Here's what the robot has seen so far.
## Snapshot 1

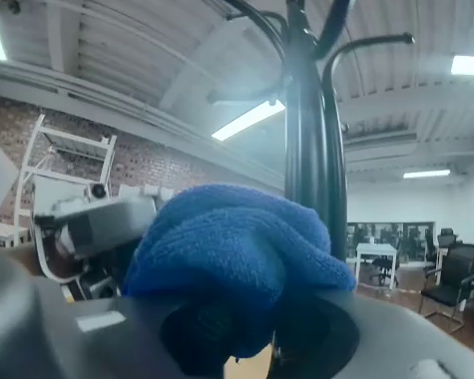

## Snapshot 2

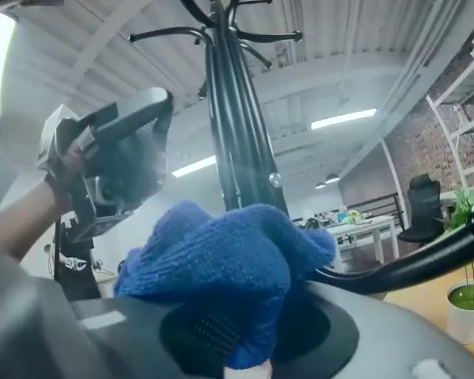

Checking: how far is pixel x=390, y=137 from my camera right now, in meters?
about 2.40 m
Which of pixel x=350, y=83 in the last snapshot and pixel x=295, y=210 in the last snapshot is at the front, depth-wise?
pixel x=350, y=83 in the last snapshot
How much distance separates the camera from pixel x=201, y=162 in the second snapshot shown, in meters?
about 2.89 m
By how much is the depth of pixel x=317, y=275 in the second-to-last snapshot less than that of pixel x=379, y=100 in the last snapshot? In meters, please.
2.01 m
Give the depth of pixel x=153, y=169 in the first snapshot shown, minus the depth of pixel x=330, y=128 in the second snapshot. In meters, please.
-0.51 m
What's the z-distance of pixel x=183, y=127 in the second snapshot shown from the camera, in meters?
about 2.28 m
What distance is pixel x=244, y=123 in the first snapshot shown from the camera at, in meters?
about 1.84 m
